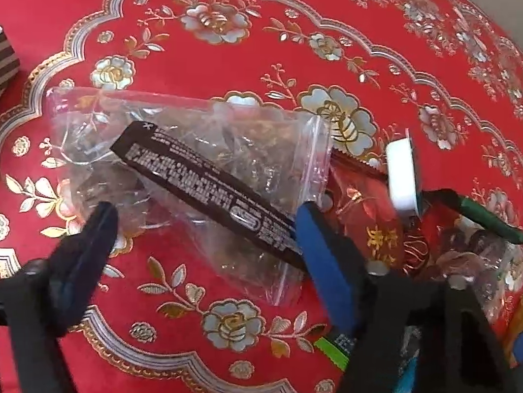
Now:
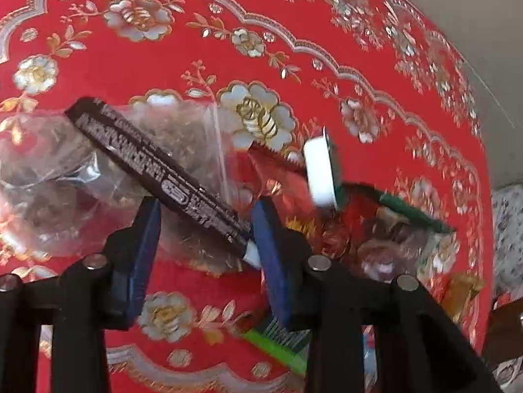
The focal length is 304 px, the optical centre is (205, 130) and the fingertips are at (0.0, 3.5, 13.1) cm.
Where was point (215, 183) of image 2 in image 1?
[296, 186]
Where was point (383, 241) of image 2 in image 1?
[462, 252]
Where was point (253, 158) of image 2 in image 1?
[332, 164]
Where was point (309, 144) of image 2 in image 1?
[391, 147]
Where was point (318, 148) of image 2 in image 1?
[402, 150]
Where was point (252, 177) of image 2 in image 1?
[332, 183]
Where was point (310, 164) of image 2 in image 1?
[392, 170]
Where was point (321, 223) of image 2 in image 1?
[402, 231]
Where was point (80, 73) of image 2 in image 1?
[157, 74]
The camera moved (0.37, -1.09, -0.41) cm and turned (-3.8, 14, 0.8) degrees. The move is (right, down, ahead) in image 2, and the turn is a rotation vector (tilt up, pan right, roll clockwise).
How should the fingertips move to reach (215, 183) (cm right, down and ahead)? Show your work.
In image 1: (296, 186)
Lens distortion: small
With the camera's turn undone = (296, 186) rotated by (3.8, -14, -0.8) degrees = (219, 163)
Disparity in y = 163 - 183 = -20 px
Pixels from centre = 163 - 130 = 33 px
Depth = (focal length * move down - pixels from centre * move ahead) / disparity = (304 * (-1.09) - 33 * (-0.41)) / (-20) = (-331.36 - (-13.53)) / (-20) = -317.83 / (-20) = 15.9 cm
Right of the camera = (x - centre x) * depth / focal length = (215 - 205) * 15.9 / 304 = 0.5 cm
Down from the camera = (y - centre y) * depth / focal length = (183 - 130) * 15.9 / 304 = 2.8 cm
From the fingertips = (right, down, depth) - fingertips = (0.5, 2.8, 15.9) - (0.0, 3.5, 13.1) = (0.5, -0.7, 2.8) cm
Would closing now pinch that exact spot? no
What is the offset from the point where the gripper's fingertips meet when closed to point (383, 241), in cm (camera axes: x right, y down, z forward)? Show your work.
In image 1: (462, 252)
Lens distortion: too large to triangulate
Depth by eye: about 15.7 cm
Right of the camera: about 11.1 cm
Down from the camera: about 7.0 cm
From the fingertips = (right, down, depth) - fingertips = (11.1, 7.0, 15.7) - (0.0, 3.5, 13.1) = (11.1, 3.5, 2.6) cm
Would closing now pinch that exact spot? no
